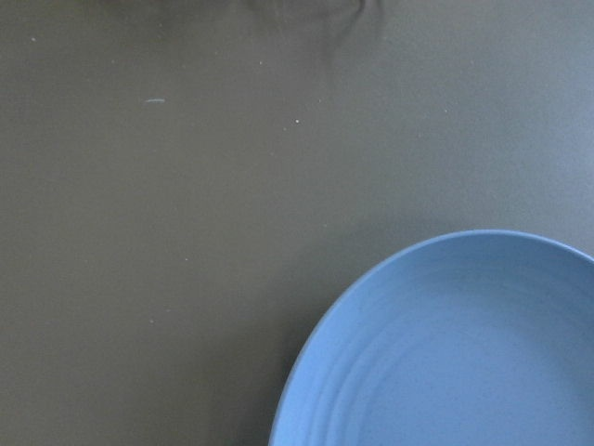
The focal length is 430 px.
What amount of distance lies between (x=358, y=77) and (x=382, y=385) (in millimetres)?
171

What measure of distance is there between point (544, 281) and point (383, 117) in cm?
12.3

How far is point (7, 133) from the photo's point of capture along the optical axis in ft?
0.692

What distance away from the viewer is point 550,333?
22.7 cm

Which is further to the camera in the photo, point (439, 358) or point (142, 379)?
point (439, 358)

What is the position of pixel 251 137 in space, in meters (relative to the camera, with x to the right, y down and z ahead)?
(-0.025, -0.047, 0.234)

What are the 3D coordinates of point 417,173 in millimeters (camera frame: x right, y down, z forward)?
(68, -30, 247)

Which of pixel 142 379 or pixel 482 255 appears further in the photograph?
pixel 482 255

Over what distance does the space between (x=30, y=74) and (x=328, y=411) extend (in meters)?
0.222

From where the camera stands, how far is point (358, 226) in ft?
0.762

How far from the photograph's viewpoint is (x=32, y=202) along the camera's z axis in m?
0.205

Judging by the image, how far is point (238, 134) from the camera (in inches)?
9.16

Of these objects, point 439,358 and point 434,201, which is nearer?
point 439,358

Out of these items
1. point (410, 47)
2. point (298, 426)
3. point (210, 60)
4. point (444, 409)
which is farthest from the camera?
point (410, 47)

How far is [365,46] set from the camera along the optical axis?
26.1cm

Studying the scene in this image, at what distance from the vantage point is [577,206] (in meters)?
0.261

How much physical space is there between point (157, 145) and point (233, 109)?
0.149 feet

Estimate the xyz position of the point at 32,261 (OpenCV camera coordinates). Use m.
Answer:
(-0.122, 0.017, 0.199)

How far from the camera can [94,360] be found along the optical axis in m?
0.193

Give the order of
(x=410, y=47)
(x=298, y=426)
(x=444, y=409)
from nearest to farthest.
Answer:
(x=298, y=426) < (x=444, y=409) < (x=410, y=47)

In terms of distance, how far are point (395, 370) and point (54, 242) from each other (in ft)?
0.572

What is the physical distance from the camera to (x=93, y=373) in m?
0.192

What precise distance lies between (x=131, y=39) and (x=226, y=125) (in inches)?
2.80
